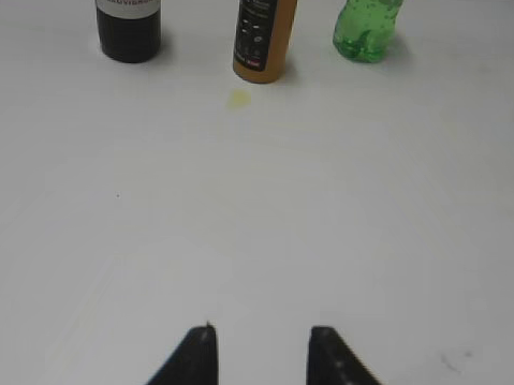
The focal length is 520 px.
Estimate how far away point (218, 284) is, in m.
0.381
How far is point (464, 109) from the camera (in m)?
0.534
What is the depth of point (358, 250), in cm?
41.3
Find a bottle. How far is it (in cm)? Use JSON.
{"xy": [128, 9], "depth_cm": 47.5}
